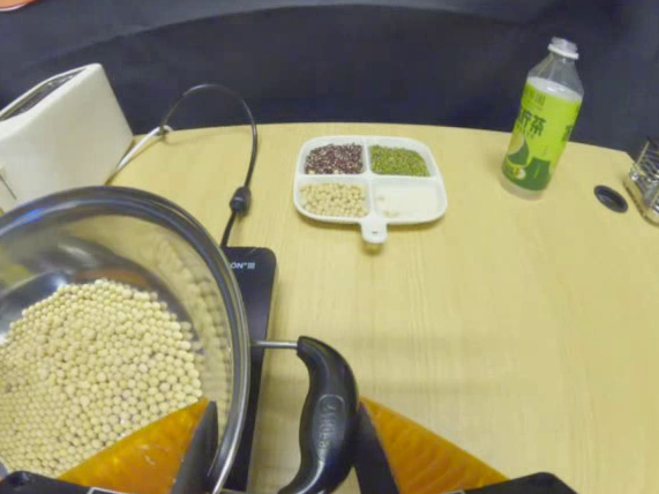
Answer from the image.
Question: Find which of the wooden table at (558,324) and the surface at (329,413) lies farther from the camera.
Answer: the wooden table at (558,324)

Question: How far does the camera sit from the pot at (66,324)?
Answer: roughly 19.2 centimeters

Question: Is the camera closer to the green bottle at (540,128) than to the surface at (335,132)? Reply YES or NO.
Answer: YES

